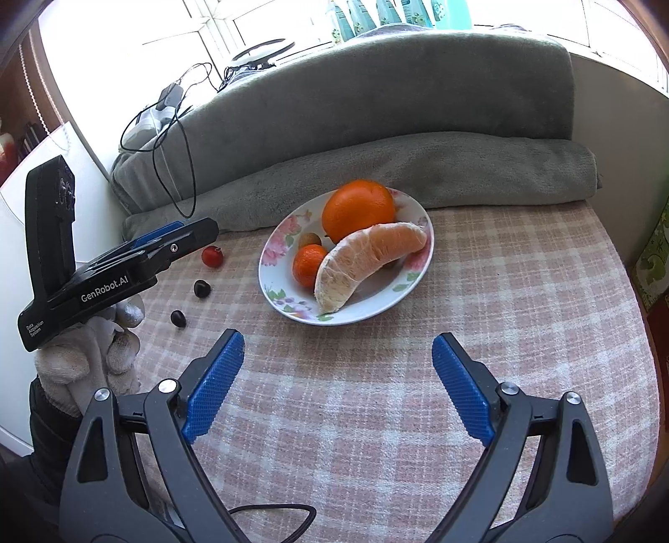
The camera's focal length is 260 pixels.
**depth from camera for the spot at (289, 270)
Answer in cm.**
27.0

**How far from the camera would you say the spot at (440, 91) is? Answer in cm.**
21.6

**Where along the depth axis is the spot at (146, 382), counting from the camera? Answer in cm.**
24.5

